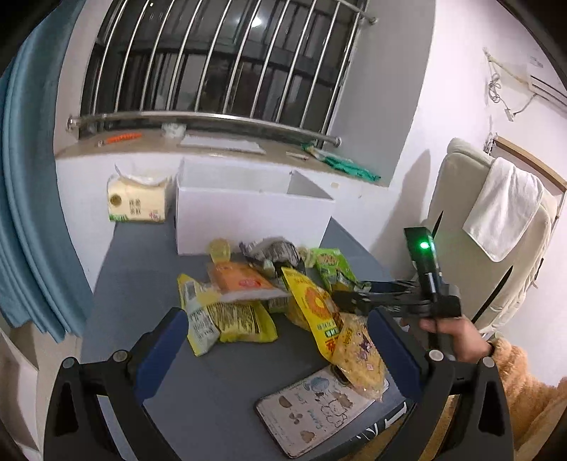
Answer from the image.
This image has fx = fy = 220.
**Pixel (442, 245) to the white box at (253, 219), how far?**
It's about 76 centimeters.

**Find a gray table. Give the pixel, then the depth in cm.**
(142, 284), 27 centimeters

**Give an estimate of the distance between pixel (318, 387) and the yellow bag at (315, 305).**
My estimate is 10 centimeters.

